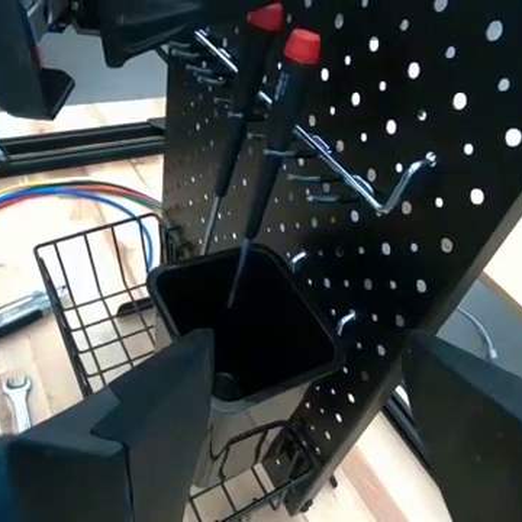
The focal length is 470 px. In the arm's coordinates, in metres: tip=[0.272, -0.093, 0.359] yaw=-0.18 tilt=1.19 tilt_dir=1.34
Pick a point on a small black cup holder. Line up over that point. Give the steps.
Small black cup holder: at (239, 332)
Where the gripper would land: below the image
Error right in the image ≈ -0.007 m
Error up in the image ≈ 0.138 m
Image right, in the arm's axes = (cos(yaw), sin(yaw)) = (cos(-0.18), sin(-0.18)) = (0.984, -0.179)
Image up, in the arm's axes = (-sin(yaw), cos(yaw)) = (0.179, 0.984)
Move = error right * image right + error up * image up = -0.007 * (0.984, -0.179) + 0.138 * (0.179, 0.984) = (0.018, 0.137) m
New position = tip + move = (0.272, -0.093) + (0.018, 0.137) = (0.290, 0.044) m
Length of the move = sqrt(0.018^2 + 0.137^2) = 0.138 m
Lined up to begin with (within 0.02 m)? 0.138 >= 0.02, so no
